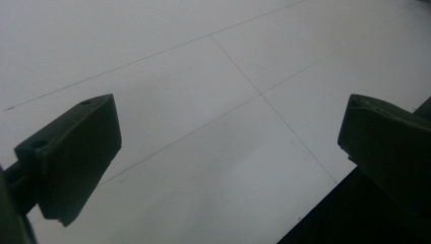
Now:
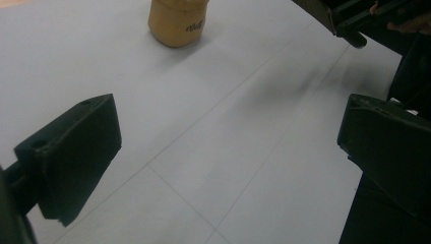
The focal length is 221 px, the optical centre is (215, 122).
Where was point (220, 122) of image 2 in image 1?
[280, 22]
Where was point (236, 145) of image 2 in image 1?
[293, 42]
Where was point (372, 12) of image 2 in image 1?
out of view
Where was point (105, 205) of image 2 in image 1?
[171, 52]
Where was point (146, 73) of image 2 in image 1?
out of view
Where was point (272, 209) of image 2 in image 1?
[318, 98]
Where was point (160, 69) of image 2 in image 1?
out of view
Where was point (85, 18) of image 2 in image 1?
out of view
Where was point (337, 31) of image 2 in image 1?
out of view
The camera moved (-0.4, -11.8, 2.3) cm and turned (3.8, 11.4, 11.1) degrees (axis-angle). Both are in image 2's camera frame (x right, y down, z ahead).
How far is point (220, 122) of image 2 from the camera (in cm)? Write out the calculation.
Same point in image 1: (280, 22)
Lens distortion: small
Without the rotation = (280, 22) rotated by (-3.8, -11.4, -11.1) degrees = (216, 36)
Disparity in y = 36 - 122 = -86 px
Pixels from centre = 36 - 122 = -86 px
Depth = (focal length * move down - pixels from centre * move ahead) / disparity = (221 * (-11.8) - (-86) * 2.3) / (-86) = (-2607.8 - (-197.8)) / (-86) = -2410 / (-86) = 28.0 cm
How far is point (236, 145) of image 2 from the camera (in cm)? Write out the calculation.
Same point in image 1: (293, 42)
Lens distortion: small
Without the rotation = (293, 42) rotated by (-3.8, -11.4, -11.1) degrees = (231, 53)
Disparity in y = 53 - 145 = -92 px
Pixels from centre = 53 - 122 = -69 px
Depth = (focal length * move down - pixels from centre * move ahead) / disparity = (221 * (-11.8) - (-69) * 2.3) / (-92) = (-2607.8 - (-158.7)) / (-92) = -2449.1 / (-92) = 26.6 cm
